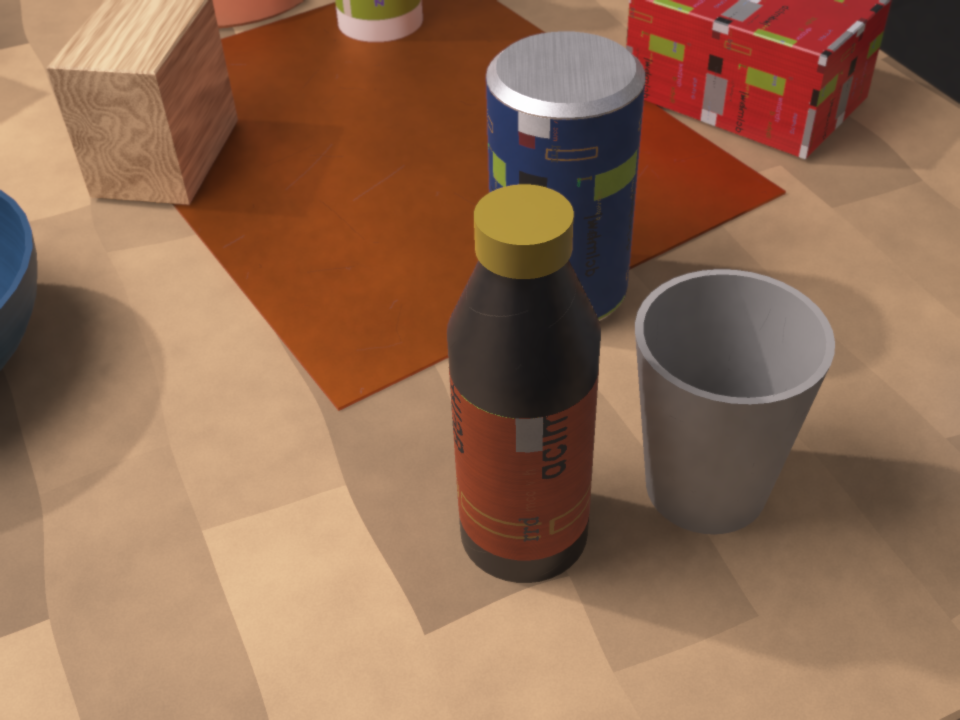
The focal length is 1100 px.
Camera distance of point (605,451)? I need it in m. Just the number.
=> 0.470
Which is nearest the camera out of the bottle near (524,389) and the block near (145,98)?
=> bottle
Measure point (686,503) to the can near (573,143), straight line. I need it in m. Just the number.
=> 0.150
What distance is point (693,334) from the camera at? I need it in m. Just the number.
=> 0.433
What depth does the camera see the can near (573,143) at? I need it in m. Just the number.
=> 0.444
